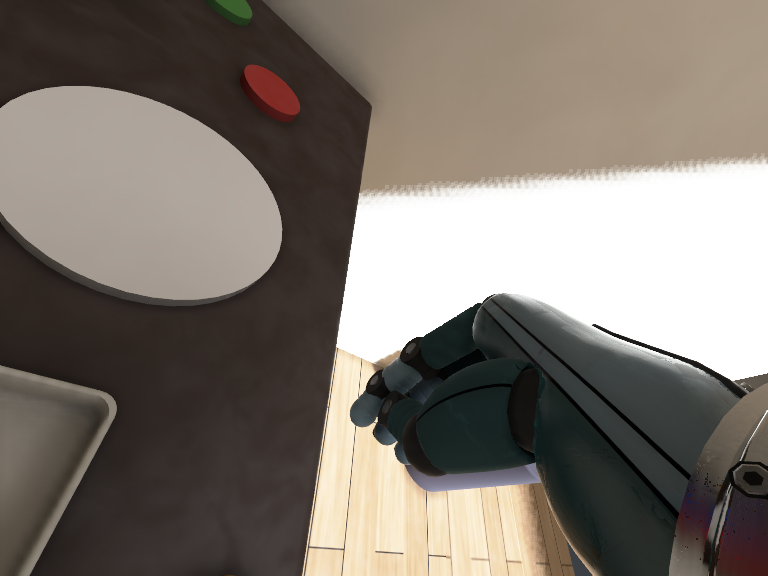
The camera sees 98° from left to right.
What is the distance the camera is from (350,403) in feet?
4.292

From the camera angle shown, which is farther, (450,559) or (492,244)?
(450,559)

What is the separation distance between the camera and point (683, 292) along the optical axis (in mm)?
1027

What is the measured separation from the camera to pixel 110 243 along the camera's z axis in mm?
203

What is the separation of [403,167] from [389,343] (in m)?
0.781

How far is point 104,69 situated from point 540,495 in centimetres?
242.0

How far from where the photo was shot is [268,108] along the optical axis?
1.242ft

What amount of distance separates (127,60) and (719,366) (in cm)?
200.6

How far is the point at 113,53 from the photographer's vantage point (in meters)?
0.279

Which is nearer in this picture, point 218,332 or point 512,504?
point 218,332

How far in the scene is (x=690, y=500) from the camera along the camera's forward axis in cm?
4.1

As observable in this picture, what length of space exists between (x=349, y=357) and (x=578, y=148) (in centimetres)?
107.5

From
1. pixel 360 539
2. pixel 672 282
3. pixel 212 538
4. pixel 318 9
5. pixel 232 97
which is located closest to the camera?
pixel 212 538

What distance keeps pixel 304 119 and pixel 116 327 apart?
345 millimetres

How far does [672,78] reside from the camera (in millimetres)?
585

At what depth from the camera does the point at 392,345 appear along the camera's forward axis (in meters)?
1.359

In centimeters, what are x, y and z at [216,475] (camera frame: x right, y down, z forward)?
(-9.8, 11.0, 19.5)

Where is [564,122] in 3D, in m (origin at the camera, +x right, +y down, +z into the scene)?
(0.352, -0.322, 0.651)

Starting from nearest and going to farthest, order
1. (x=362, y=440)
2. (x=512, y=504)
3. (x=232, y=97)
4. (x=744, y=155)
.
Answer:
1. (x=232, y=97)
2. (x=744, y=155)
3. (x=362, y=440)
4. (x=512, y=504)

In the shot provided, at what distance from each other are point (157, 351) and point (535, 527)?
218.1 centimetres

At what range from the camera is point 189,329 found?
8.72 inches

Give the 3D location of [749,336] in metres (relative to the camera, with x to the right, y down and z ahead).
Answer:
(1.310, 0.174, 1.198)

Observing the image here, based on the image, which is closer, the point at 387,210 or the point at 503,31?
the point at 503,31
